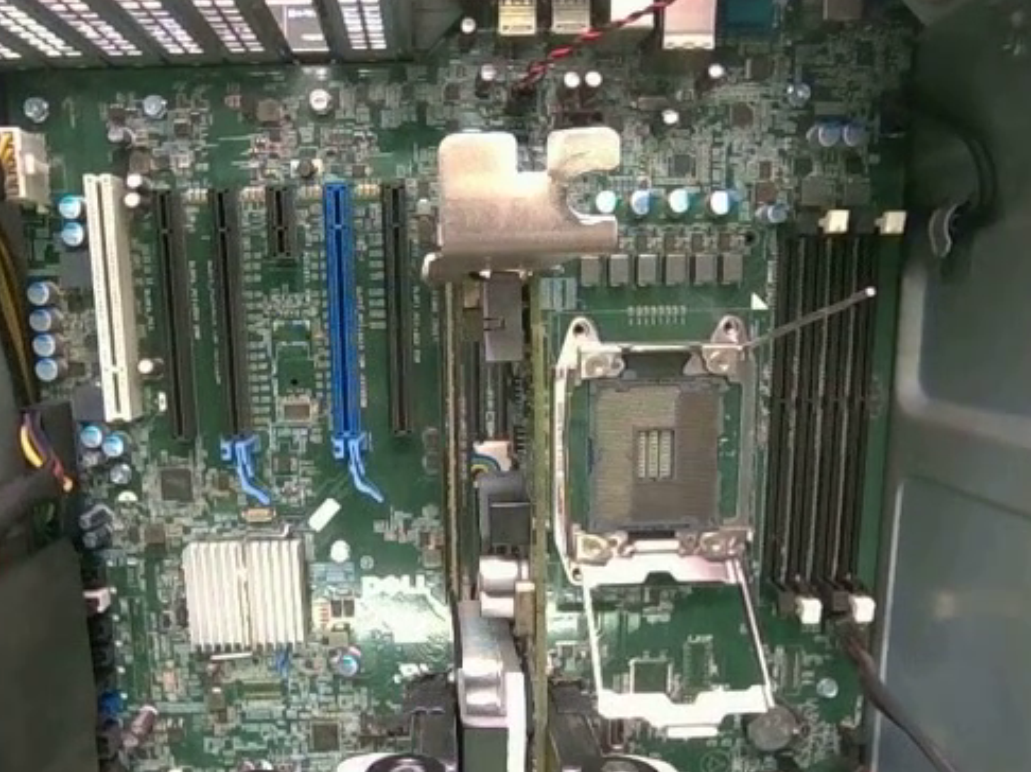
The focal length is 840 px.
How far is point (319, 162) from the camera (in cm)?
29.8
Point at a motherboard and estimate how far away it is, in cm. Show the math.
Location: (315, 427)
Opposite edges: (77, 418), (888, 381)
Apparent span = sqrt((888 - 77)**2 + (418 - 381)**2) = 812 px
Actual span ~ 30.6 cm
Depth = focal length * actual span / apparent span = 840 * 30.6 / 812 = 31.7 cm
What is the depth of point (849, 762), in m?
0.342
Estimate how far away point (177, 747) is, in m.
0.336
